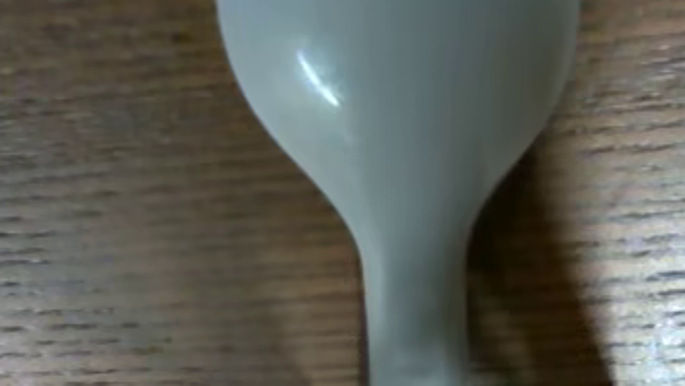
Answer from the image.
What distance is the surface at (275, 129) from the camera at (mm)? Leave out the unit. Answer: 74
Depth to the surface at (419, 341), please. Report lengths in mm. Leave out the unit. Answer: 81
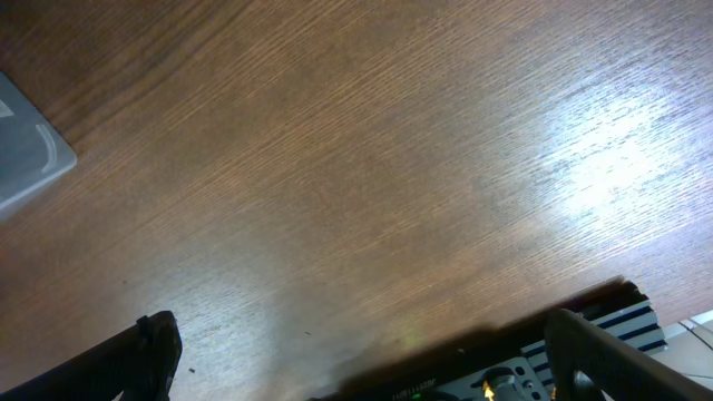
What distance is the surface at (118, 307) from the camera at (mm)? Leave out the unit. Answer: 328
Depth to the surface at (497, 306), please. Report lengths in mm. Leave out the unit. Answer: 304
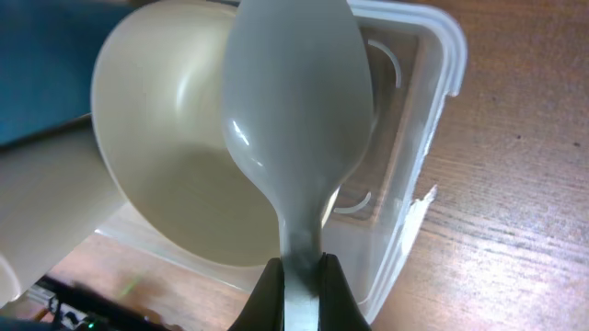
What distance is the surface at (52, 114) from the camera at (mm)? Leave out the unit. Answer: 183
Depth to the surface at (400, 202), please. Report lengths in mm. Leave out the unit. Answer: 249
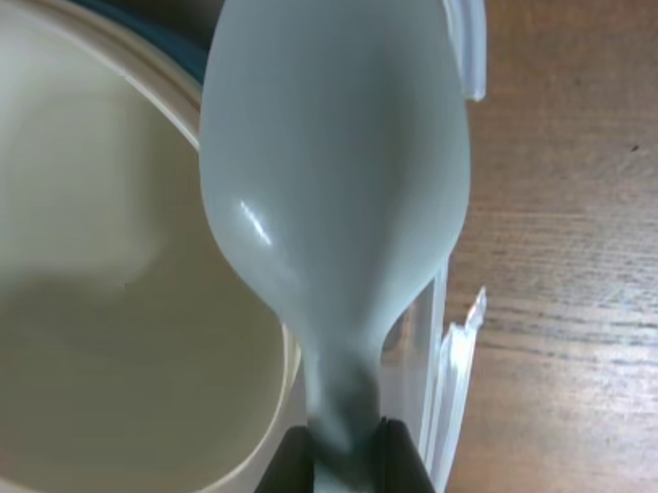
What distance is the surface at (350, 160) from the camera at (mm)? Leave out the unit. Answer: 79
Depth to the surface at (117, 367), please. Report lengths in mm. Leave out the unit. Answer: 206
